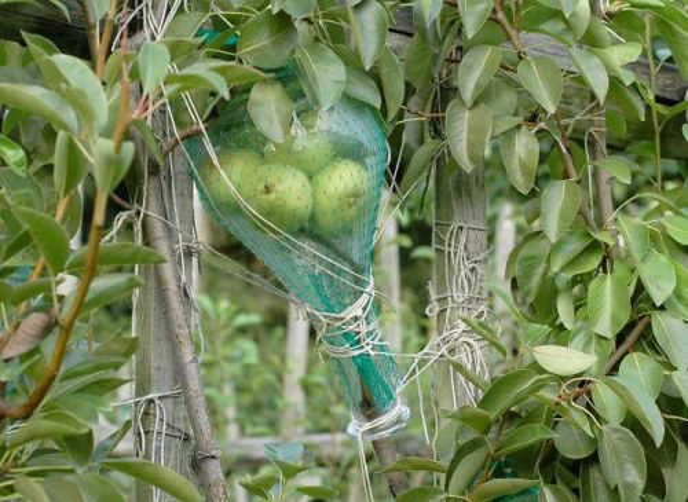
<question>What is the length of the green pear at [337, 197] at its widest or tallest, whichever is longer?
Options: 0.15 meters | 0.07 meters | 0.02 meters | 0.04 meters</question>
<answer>0.07 meters</answer>
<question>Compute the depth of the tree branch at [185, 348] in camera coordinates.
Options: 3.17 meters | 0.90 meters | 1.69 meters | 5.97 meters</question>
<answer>1.69 meters</answer>
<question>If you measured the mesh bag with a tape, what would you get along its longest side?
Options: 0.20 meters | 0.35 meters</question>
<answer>0.35 meters</answer>
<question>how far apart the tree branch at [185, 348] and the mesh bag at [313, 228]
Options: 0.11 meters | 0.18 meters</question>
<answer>0.18 meters</answer>
